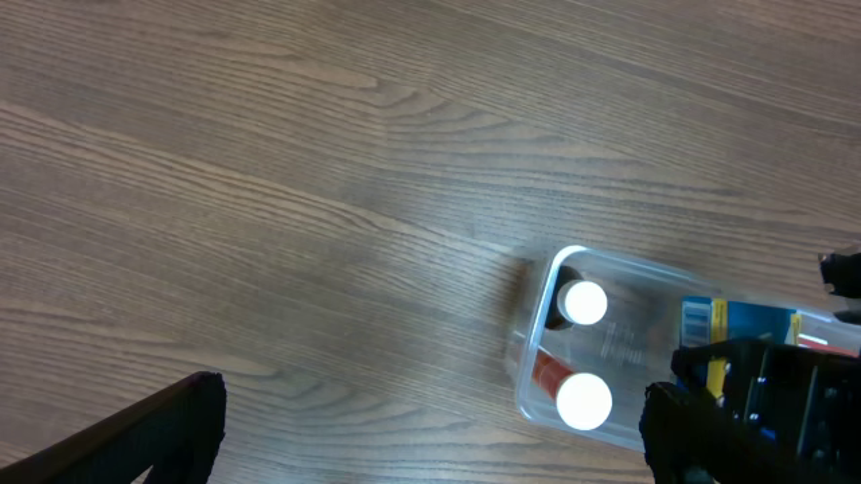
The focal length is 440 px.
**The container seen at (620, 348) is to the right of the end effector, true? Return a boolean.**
true

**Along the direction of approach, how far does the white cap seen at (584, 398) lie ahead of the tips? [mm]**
126

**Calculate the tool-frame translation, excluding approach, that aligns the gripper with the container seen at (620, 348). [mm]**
179 right / 199 down

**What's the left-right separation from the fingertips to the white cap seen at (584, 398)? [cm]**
9.3 right

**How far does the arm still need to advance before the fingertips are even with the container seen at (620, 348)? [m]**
0.256

